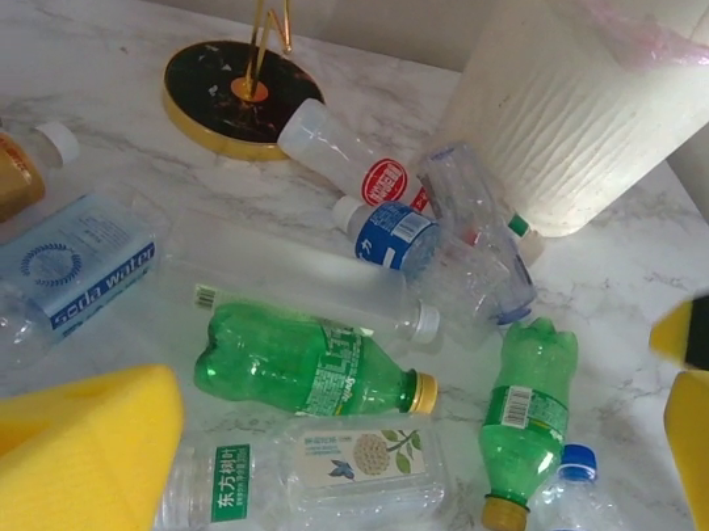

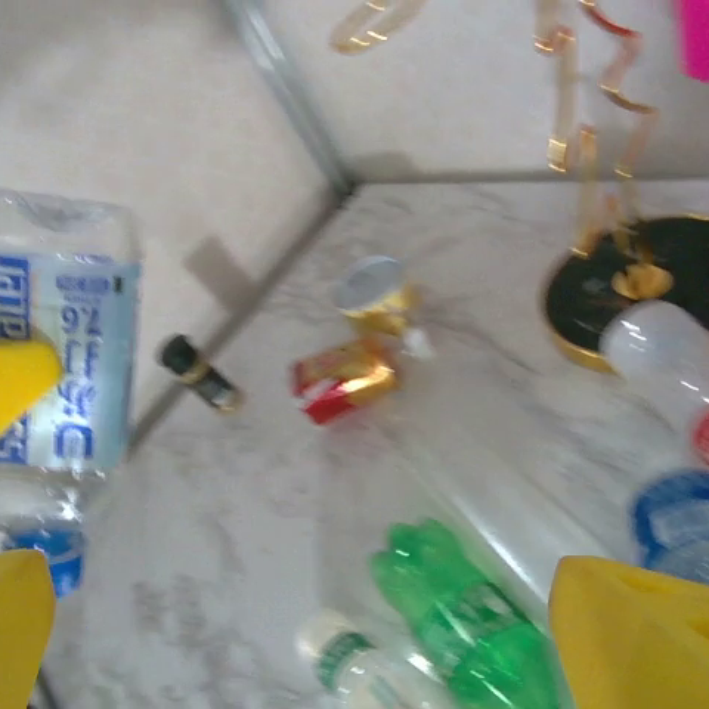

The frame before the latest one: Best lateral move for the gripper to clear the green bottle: left.
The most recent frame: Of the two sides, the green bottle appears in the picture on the right.
